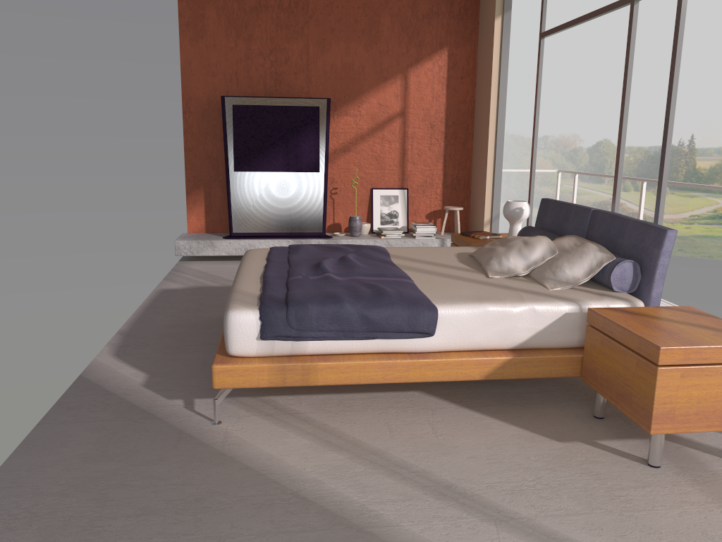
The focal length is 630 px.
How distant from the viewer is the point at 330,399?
3.39 meters

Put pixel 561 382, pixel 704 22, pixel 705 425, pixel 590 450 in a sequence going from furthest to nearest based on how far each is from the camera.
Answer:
1. pixel 704 22
2. pixel 561 382
3. pixel 590 450
4. pixel 705 425

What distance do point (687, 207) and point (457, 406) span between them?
68.9 ft

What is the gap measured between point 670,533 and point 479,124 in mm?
5901

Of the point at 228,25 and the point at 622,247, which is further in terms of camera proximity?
the point at 228,25

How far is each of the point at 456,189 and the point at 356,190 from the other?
1.35 m

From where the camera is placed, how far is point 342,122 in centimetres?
749

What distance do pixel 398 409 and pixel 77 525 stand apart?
1.60 meters

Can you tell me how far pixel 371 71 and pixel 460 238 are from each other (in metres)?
2.95

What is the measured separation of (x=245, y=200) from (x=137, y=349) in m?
3.21

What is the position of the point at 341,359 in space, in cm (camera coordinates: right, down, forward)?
(-10, 44, 312)

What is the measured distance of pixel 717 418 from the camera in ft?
8.73

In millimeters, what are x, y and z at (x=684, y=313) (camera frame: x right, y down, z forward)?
(1597, 210, 3082)

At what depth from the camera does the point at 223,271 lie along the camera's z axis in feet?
21.9

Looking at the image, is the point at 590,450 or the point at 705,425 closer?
the point at 705,425

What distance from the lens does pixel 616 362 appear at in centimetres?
290

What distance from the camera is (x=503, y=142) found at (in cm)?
716

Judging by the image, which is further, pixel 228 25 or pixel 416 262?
pixel 228 25

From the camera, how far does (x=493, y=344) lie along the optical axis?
3251mm

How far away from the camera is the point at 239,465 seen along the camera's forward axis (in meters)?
2.70

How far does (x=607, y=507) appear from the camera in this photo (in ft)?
7.94

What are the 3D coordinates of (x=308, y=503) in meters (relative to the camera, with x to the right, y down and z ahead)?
(-0.20, 0.90, 2.42)

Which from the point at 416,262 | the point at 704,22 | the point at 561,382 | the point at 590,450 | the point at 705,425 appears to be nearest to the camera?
the point at 705,425
